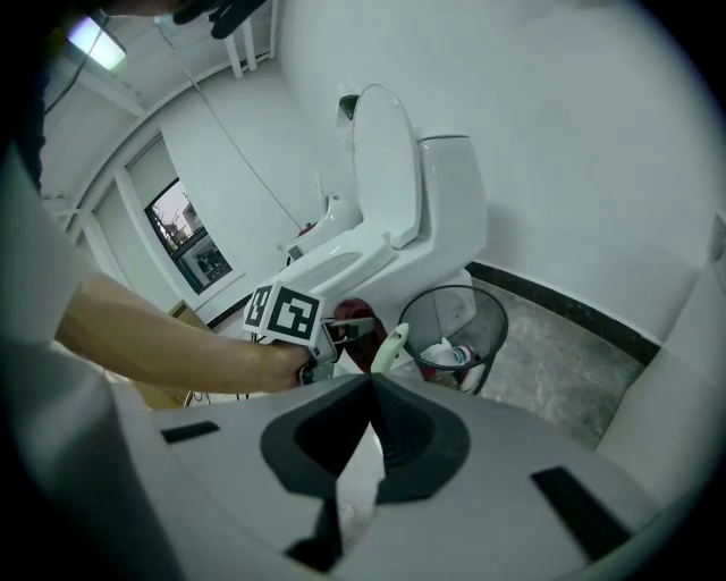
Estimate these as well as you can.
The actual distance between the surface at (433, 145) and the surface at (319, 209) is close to 73 in.
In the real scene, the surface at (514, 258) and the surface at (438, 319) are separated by 17 in, point to point.
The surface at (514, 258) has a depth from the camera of 22 in.
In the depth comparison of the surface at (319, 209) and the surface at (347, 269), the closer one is the surface at (347, 269).
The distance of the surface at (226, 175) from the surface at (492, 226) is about 96 in.
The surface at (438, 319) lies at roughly 19 in from the camera.
